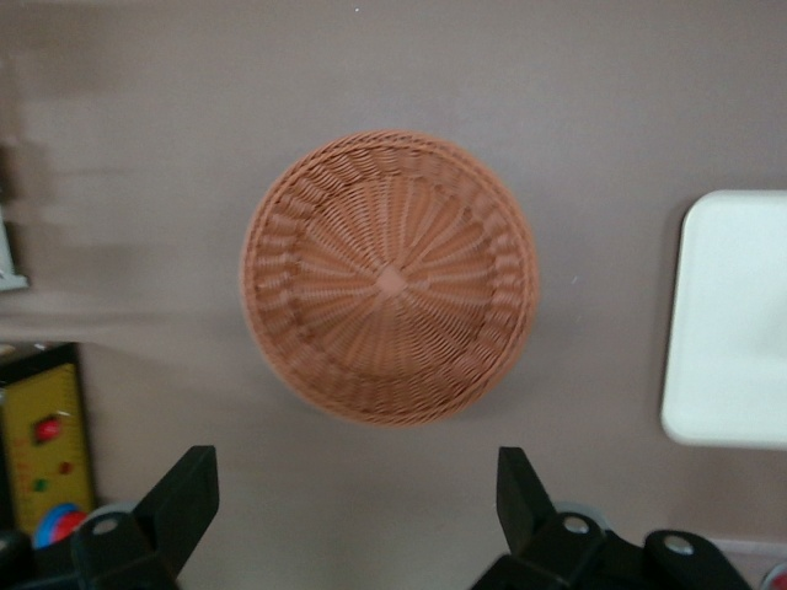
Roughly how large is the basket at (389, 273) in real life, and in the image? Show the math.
Physical size ≈ 29.0 cm
Edge pixels: (323, 146), (456, 411)
Size in pixels = √((456 - 323)² + (411 - 146)²) = 297 px
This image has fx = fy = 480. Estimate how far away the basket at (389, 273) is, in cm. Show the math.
Depth = focal length × physical size / size in pixels = 480 × 29.0 / 297 = 46.9 cm
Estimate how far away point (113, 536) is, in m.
0.101
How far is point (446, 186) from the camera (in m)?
0.480
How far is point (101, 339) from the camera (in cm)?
56.3
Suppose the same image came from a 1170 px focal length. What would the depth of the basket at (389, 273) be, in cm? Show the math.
Depth = focal length × physical size / size in pixels = 1170 × 29.0 / 297 = 114.2 cm
